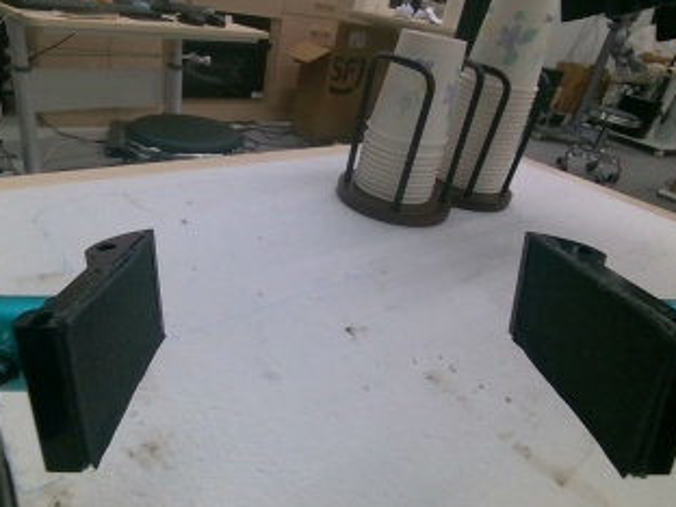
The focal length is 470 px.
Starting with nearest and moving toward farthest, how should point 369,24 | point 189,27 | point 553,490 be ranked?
1. point 553,490
2. point 189,27
3. point 369,24

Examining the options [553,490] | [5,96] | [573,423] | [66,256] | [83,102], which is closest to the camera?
[553,490]

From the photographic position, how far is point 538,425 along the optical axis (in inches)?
9.27

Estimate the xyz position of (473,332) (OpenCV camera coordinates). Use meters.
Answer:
(0.081, 0.048, 0.293)

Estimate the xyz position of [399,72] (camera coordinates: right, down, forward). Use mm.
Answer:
(49, -147, 387)

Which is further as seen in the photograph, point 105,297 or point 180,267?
point 180,267

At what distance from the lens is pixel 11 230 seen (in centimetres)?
28.6

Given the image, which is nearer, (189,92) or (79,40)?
(79,40)

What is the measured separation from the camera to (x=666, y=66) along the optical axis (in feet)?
12.532

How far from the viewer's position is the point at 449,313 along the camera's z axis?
0.307 m

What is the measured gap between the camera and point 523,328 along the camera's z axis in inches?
4.14

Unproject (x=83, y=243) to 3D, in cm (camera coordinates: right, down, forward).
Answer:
(-16.5, -0.6, 29.0)

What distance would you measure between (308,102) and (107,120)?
1.179 m

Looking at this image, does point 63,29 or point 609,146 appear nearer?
point 63,29

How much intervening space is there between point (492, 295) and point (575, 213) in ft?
0.842

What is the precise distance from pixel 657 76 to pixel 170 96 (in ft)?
12.631

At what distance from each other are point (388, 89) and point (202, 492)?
0.337m

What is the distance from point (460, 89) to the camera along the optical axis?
0.429 metres

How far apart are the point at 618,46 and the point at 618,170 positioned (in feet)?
3.838

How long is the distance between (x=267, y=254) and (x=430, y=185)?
176 mm

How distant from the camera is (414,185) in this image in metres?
0.415

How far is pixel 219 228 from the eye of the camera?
346 mm

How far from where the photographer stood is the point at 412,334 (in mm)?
279
